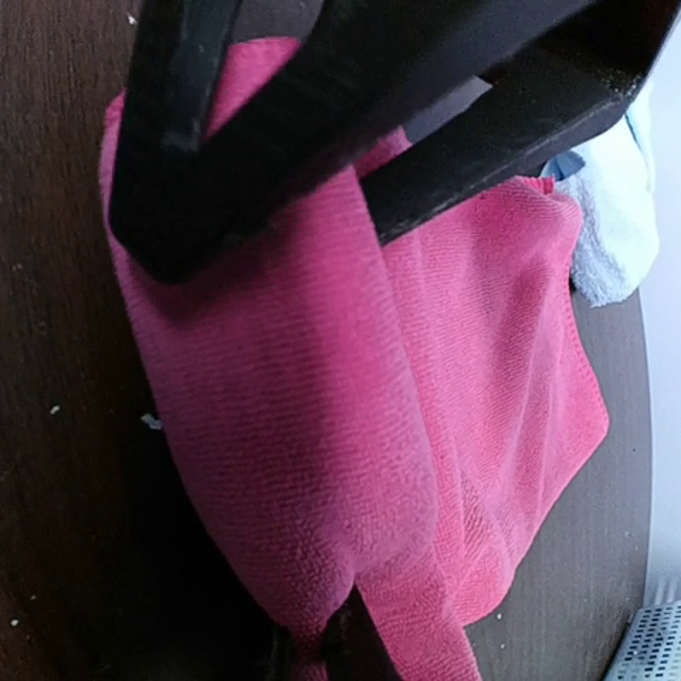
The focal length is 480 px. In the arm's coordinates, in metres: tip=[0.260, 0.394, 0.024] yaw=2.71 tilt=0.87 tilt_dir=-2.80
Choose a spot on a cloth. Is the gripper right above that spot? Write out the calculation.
Cloth: at (607, 173)
Where the gripper would land: (268, 578)
Error right in the picture ~ 0.210 m
Error up in the picture ~ 0.164 m
Picture right, in the arm's axes = (cos(yaw), sin(yaw)) = (cos(2.71), sin(2.71)) = (-0.908, 0.418)
Picture up, in the arm's axes = (-sin(yaw), cos(yaw)) = (-0.418, -0.908)
Move = error right * picture right + error up * picture up = 0.210 * (-0.908, 0.418) + 0.164 * (-0.418, -0.908) = (-0.259, -0.061) m
Target = tip + move = (0.260, 0.394) + (-0.259, -0.061) = (0.001, 0.333) m
Length of the move = sqrt((-0.259)**2 + (-0.061)**2) = 0.266 m
Lined up (within 0.02 m)? 0.266 >= 0.02, so no
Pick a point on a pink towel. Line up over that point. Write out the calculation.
Pink towel: at (380, 414)
Where the gripper would land: (268, 578)
Error right in the picture ~ -0.009 m (as if seen from straight overhead; perspective puts the point's pixel right of the landing spot)
Error up in the picture ~ 0.039 m
Picture right, in the arm's axes = (cos(yaw), sin(yaw)) = (cos(2.71), sin(2.71)) = (-0.908, 0.418)
Picture up, in the arm's axes = (-sin(yaw), cos(yaw)) = (-0.418, -0.908)
Move = error right * picture right + error up * picture up = -0.009 * (-0.908, 0.418) + 0.039 * (-0.418, -0.908) = (-0.008, -0.039) m
Target = tip + move = (0.260, 0.394) + (-0.008, -0.039) = (0.252, 0.355) m
Length of the move = sqrt((-0.008)**2 + (-0.039)**2) = 0.040 m
Lined up before the move (within 0.02 m)? 0.040 >= 0.02, so no
